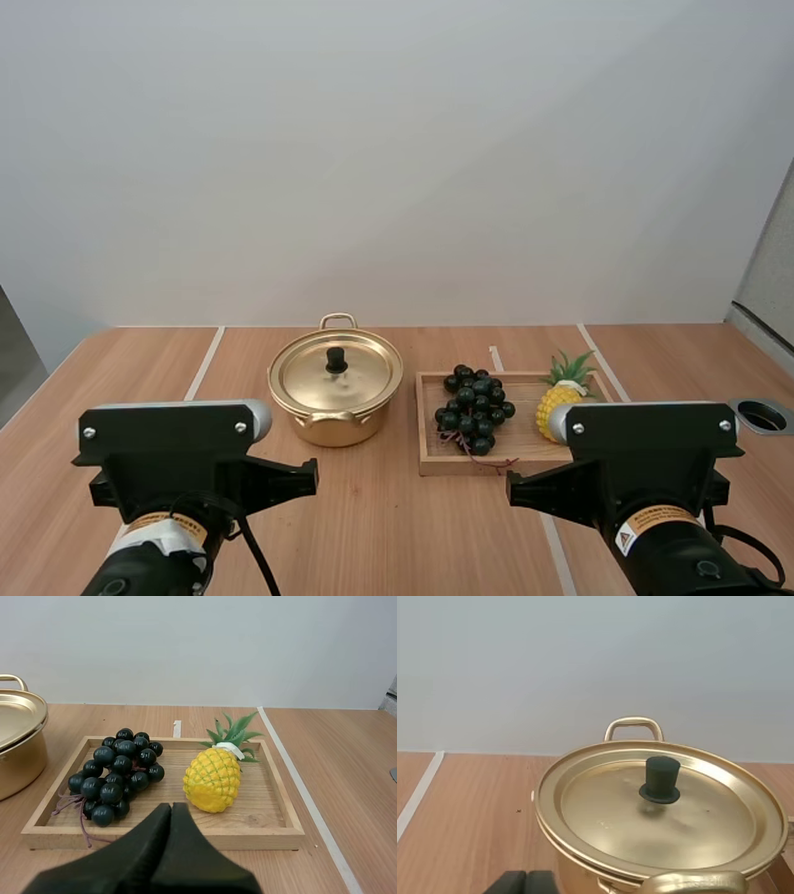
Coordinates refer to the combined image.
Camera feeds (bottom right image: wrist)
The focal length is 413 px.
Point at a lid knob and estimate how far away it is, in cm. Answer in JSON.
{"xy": [660, 778], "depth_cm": 27.3}
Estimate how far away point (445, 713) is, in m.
0.473
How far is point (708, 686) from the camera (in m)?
0.455
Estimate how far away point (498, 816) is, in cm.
39.1
